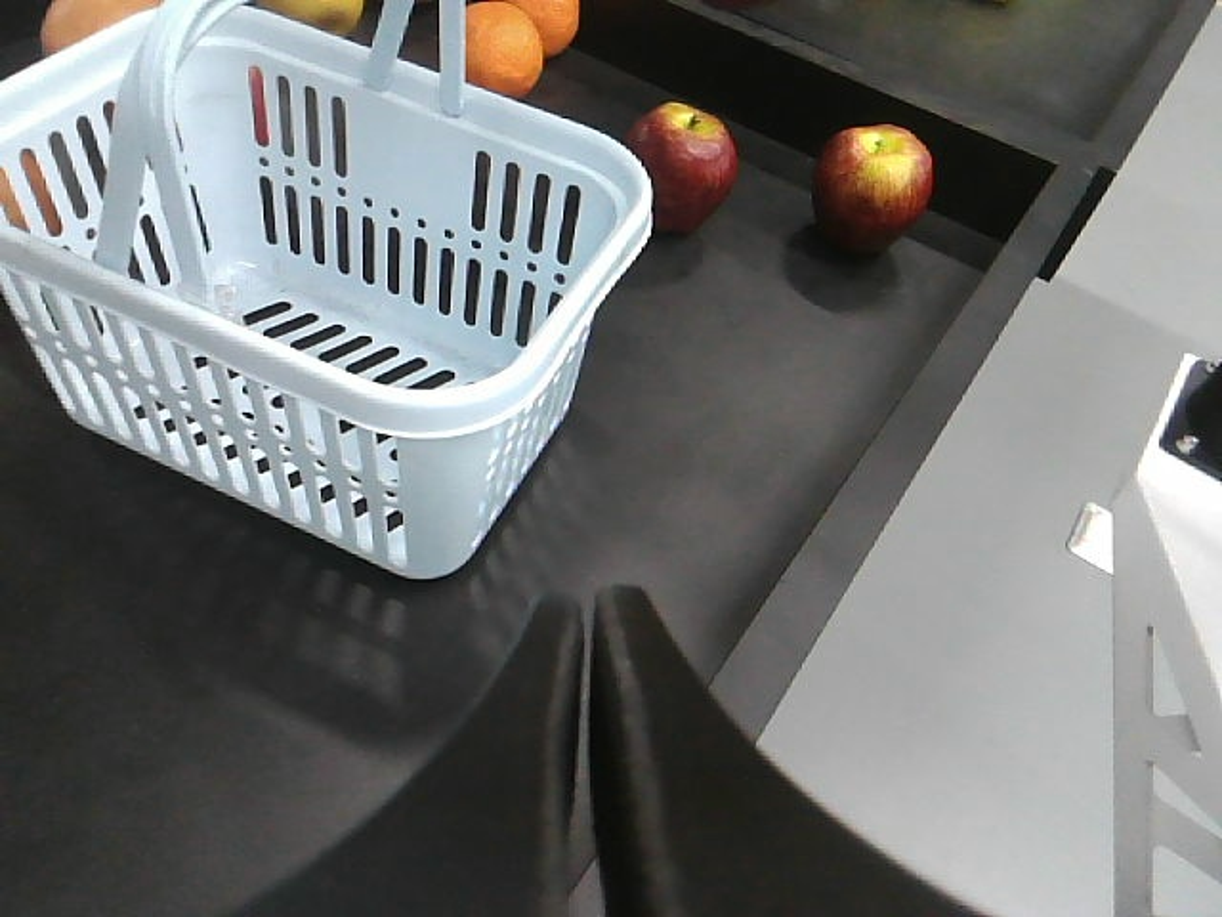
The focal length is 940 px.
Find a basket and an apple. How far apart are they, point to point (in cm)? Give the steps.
Basket: pixel (312, 268), depth ~ 55.5 cm
Apple: pixel (684, 148), depth ~ 59.2 cm
Gap across the image ~ 23.7 cm
Depth gap = 59.2 - 55.5 = 3.7 cm
Total distance = sqrt(gap across the image**2 + depth gap**2) = sqrt(23.7**2 + 3.7**2) = 24.0 cm
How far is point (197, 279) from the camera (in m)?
0.343
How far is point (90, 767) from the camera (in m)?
0.373
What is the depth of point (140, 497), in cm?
45.5
